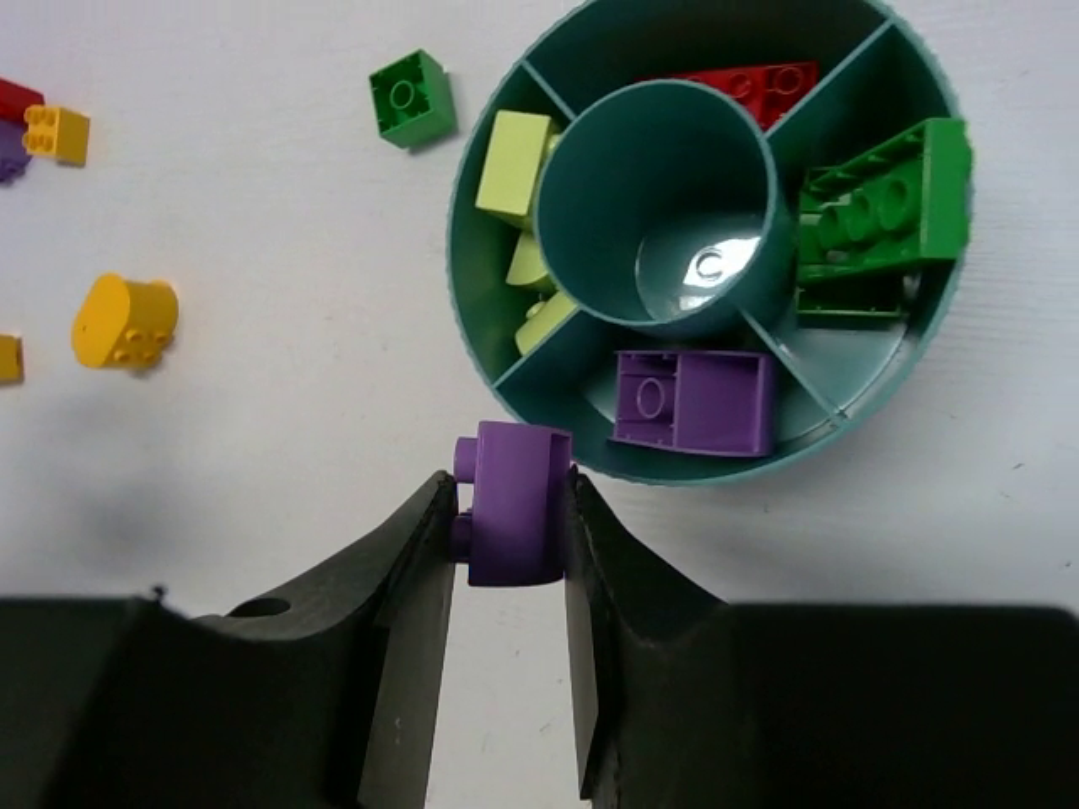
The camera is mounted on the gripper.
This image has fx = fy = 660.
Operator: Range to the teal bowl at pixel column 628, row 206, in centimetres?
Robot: 23.0cm
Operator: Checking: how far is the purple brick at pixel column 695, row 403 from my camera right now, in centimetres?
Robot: 20.2cm
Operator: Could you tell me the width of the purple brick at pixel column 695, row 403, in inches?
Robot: 1.2in
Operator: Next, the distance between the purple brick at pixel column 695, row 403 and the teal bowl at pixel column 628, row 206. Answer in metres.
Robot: 0.076m
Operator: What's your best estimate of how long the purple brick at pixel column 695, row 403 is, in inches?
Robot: 2.1in
